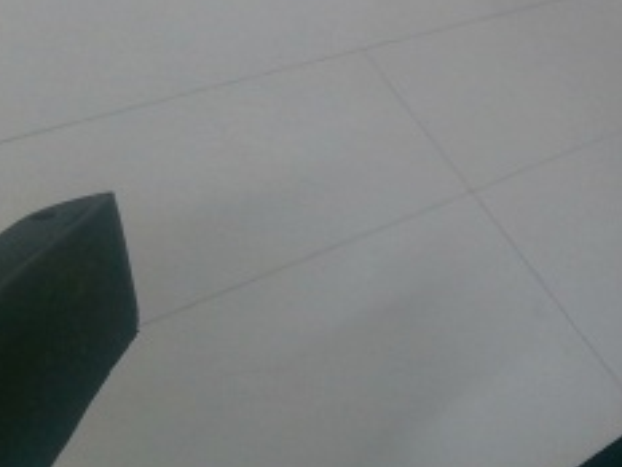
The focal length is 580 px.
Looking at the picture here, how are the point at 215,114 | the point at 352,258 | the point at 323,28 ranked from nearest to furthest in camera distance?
the point at 352,258, the point at 215,114, the point at 323,28

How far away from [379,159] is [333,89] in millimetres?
43

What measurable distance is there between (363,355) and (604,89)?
0.635 feet

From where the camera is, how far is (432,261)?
21.7 cm

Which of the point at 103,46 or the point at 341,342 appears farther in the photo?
the point at 103,46

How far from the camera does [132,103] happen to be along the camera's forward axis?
0.821ft

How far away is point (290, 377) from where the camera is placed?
18.8 cm

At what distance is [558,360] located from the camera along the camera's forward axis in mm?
197

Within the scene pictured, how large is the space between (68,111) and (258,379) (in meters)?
0.14

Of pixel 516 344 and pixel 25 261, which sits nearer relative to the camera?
pixel 25 261

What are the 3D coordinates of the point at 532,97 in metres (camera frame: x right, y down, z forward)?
(0.107, -0.065, 0.274)

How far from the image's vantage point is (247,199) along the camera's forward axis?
22.7 cm

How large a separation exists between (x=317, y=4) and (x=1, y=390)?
0.27 m

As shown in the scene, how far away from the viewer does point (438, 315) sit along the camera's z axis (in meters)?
0.20

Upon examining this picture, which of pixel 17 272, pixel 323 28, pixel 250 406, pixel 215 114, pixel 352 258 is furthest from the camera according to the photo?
pixel 323 28

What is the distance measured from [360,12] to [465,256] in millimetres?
147

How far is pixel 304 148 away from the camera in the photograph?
0.24 meters

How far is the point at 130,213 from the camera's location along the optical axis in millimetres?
220

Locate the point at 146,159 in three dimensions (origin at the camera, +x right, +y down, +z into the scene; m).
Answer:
(-0.062, -0.028, 0.234)

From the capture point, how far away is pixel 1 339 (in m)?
0.07

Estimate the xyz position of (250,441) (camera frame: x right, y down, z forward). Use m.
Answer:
(-0.018, 0.063, 0.176)

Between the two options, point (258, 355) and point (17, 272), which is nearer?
point (17, 272)
